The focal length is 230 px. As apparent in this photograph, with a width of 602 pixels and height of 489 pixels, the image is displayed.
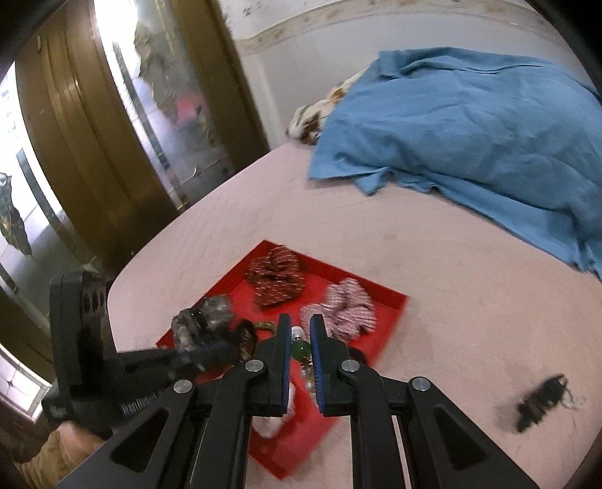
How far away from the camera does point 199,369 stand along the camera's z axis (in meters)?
0.15

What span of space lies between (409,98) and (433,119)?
125mm

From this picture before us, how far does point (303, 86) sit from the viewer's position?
2.704ft

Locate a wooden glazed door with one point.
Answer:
[113, 142]

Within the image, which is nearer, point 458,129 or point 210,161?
point 458,129

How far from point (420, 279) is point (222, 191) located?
0.59 m

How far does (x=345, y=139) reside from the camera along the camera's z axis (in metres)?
0.51

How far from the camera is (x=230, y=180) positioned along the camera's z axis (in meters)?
0.70

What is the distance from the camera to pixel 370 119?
45.7 cm

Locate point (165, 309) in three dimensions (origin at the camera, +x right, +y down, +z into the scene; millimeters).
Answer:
(-231, 88, 353)

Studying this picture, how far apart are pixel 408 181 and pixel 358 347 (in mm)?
391

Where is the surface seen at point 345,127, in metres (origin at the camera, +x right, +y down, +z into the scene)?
(0.123, -0.332, 0.504)

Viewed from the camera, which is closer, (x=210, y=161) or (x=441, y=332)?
(x=441, y=332)

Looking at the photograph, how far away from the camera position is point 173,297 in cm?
36.9

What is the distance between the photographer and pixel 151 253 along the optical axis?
0.52 metres

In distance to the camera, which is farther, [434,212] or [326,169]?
[326,169]

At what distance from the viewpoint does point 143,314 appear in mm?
363

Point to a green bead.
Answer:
(301, 350)

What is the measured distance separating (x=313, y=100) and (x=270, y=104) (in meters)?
0.28
